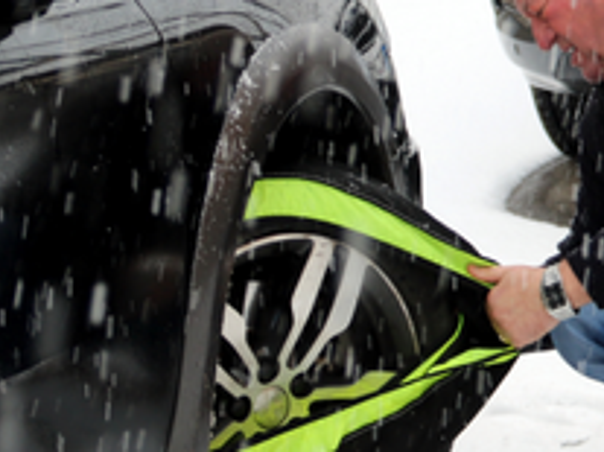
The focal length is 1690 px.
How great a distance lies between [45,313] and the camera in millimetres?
2085

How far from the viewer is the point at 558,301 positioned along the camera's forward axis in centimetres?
241

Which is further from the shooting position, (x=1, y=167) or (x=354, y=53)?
(x=354, y=53)

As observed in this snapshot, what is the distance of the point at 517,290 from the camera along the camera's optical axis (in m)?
2.42

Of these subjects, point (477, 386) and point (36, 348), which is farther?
point (477, 386)

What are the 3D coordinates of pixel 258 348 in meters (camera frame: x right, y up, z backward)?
(-0.07, -0.19, -2.57)

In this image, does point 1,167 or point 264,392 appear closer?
point 1,167

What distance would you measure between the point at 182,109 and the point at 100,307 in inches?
12.3

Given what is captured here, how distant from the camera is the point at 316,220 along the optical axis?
8.08 ft

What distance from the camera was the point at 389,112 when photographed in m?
2.93

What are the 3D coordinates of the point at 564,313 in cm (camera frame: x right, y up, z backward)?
(38, -13, -240)

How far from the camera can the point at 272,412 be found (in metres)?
2.56

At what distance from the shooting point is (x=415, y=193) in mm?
2974

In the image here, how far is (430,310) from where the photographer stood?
8.45 feet

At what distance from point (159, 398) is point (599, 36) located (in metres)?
0.87

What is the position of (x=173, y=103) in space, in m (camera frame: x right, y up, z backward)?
(-0.17, 0.17, -2.30)

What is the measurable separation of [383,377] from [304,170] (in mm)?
347

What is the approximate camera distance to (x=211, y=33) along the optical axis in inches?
95.0

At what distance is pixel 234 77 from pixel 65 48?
1.13 feet

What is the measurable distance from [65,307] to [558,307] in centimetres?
72

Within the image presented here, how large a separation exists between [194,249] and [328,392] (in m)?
0.49
